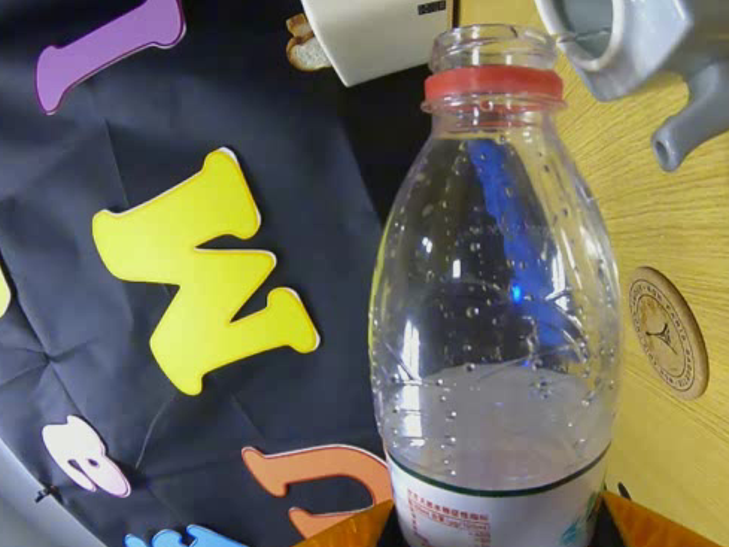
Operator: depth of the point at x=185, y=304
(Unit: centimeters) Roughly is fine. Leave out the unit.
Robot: 73
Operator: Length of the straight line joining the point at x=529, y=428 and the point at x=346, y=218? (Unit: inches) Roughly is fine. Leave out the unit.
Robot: 23
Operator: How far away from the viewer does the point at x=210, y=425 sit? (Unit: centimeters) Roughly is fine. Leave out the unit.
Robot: 77
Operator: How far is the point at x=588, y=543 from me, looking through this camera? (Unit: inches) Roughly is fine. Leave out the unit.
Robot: 4
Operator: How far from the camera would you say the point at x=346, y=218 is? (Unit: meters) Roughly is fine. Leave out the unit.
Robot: 0.66
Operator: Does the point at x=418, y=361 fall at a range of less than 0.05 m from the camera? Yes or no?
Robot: no
